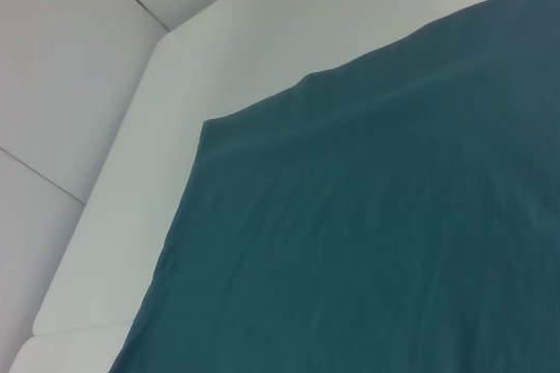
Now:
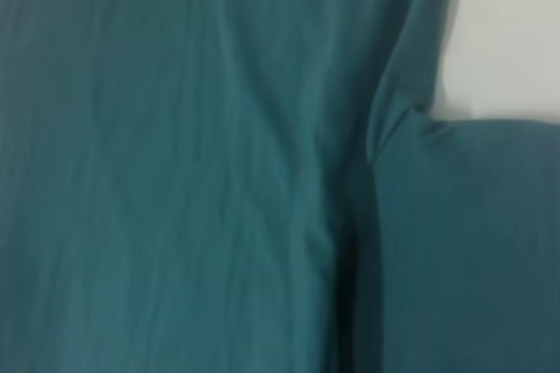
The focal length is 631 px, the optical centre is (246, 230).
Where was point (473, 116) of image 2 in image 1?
out of view
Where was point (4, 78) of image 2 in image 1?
[211, 331]
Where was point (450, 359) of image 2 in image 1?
out of view
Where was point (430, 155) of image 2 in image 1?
out of view
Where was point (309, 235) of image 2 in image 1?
out of view
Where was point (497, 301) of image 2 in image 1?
out of view
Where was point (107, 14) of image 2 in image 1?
[328, 315]
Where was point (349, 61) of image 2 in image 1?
out of view
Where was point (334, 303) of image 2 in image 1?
out of view
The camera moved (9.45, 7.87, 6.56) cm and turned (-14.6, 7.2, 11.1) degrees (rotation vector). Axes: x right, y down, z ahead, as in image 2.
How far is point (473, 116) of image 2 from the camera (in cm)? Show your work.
Match in image 1: out of view, so can't triangulate
Depth ≈ 23.4 cm
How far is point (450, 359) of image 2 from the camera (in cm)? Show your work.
Match in image 1: out of view, so can't triangulate
Depth ≈ 21.8 cm
